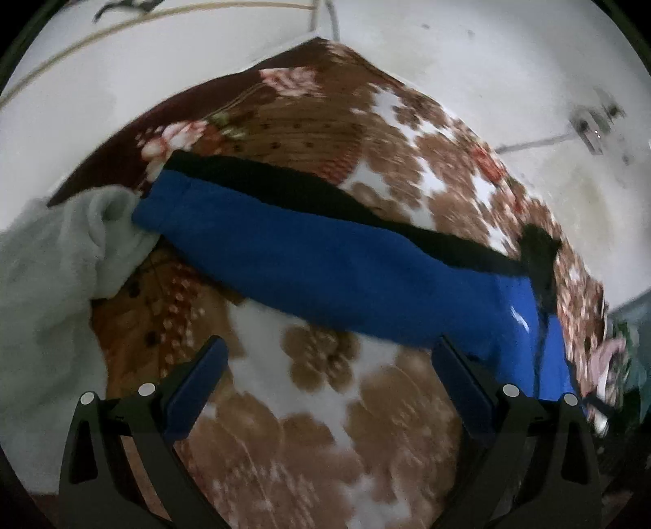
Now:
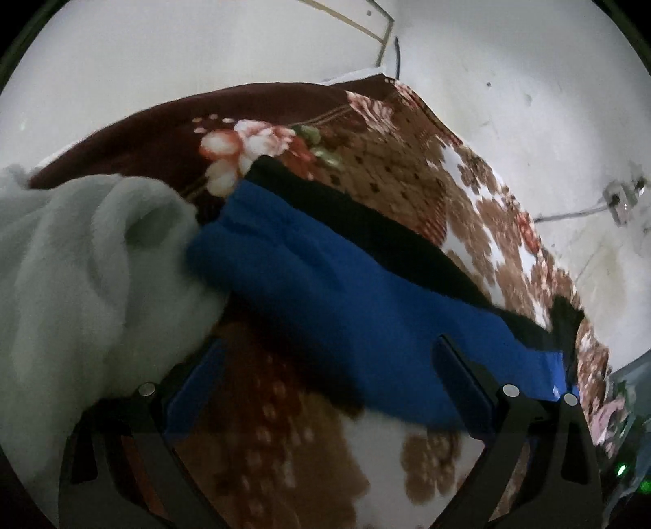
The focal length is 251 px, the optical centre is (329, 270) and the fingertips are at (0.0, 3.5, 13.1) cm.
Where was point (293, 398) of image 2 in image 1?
[193, 288]
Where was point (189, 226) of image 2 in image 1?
[133, 204]
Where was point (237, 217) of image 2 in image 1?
[159, 192]
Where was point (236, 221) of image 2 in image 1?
[155, 196]
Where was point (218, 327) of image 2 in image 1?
[152, 253]
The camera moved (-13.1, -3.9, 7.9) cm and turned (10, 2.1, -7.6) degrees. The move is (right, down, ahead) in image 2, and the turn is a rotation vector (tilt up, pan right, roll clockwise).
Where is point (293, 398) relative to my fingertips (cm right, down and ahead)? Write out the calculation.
In image 1: (193, 288)
Lens distortion: too large to triangulate
Depth: about 13.9 cm
Right of the camera: about -2.2 cm
Down from the camera: about 7.9 cm
Offset = (right, down, depth) - fingertips = (-2.2, 7.9, 13.9) - (0.0, 3.5, 13.1) = (-2.2, 4.4, 0.8) cm
If I closed now, would that point be between the fingertips? no
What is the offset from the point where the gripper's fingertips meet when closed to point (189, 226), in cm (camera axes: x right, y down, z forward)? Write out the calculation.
In image 1: (133, 204)
Lens distortion: too large to triangulate
Depth: about 14.3 cm
Right of the camera: about -9.1 cm
Down from the camera: about -2.9 cm
Offset = (right, down, depth) - fingertips = (-9.1, -2.9, 14.3) - (0.0, 3.5, 13.1) = (-9.1, -6.4, 1.2) cm
If I closed now, would that point be between the fingertips? no
